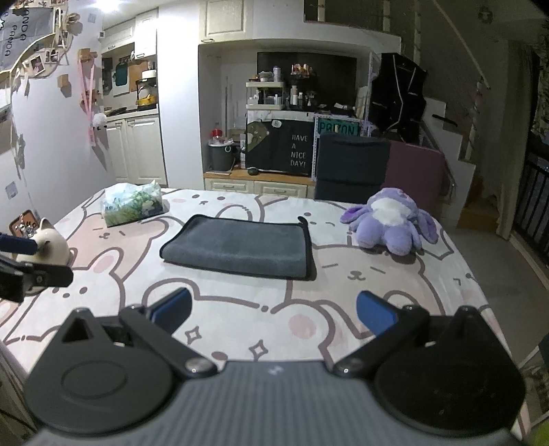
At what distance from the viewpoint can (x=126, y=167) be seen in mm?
2472

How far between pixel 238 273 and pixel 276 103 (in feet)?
6.456

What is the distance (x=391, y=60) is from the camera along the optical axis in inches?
59.17

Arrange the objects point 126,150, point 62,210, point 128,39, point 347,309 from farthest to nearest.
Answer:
point 126,150 → point 128,39 → point 62,210 → point 347,309

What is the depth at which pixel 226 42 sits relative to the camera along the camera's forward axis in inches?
66.08

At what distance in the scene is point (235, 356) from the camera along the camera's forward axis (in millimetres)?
330

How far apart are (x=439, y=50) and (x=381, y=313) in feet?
8.009

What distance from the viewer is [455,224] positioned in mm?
2158

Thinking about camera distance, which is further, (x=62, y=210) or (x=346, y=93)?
(x=346, y=93)

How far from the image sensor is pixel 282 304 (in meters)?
0.418

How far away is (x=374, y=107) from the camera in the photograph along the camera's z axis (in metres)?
1.744

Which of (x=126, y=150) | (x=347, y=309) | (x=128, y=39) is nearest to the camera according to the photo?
(x=347, y=309)

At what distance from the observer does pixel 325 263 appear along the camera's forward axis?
1.677ft

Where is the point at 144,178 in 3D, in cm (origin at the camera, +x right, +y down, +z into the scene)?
(-144.5, -60.5, 251.9)

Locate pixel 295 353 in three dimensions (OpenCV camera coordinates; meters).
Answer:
(0.029, 0.173, 0.337)

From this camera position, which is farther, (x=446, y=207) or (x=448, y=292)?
(x=446, y=207)

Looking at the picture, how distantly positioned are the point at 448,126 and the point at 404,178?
0.703 meters

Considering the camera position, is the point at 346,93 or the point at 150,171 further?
the point at 150,171

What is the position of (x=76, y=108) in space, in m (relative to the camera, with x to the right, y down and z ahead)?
(-0.948, -0.593, 0.830)

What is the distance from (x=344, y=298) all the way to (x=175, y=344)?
15.86 inches

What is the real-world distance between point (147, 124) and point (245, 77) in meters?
1.089

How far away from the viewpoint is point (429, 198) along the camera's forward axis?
6.097 feet

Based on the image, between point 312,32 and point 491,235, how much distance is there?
8.639ft
